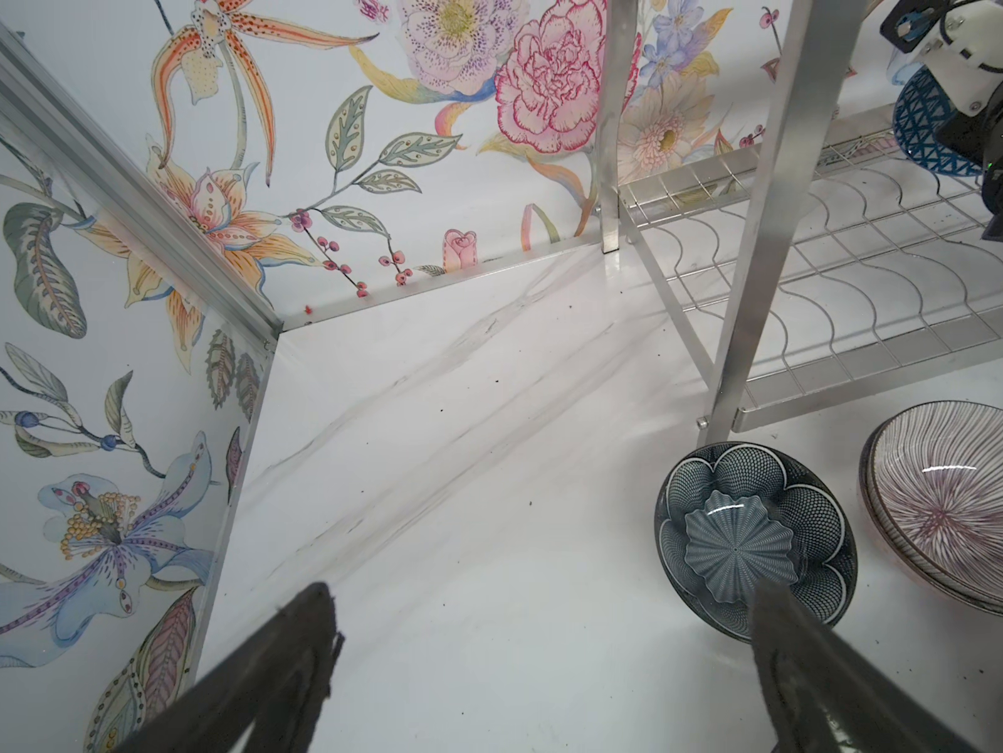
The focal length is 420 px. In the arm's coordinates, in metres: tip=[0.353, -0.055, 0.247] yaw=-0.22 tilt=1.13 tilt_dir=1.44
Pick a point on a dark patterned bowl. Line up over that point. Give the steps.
Dark patterned bowl: at (747, 519)
Spot straight below the gripper: (603, 678)
Offset right in the picture: about 0.113 m
Offset up in the picture: about 0.086 m
Picture right, in the arm's axes = (cos(yaw), sin(yaw)) = (cos(-0.22), sin(-0.22)) = (0.976, -0.218)
Picture up, in the arm's axes = (-sin(yaw), cos(yaw)) = (0.218, 0.976)
Move = offset right * picture right + offset up * picture up = 0.113 * (0.976, -0.218) + 0.086 * (0.218, 0.976) = (0.129, 0.059) m
New position = tip + move = (0.353, -0.055) + (0.129, 0.059) = (0.482, 0.004) m
Distance to move = sqrt(0.129^2 + 0.059^2) = 0.142 m
Already lined up (within 0.02 m)? 0.142 >= 0.02, so no
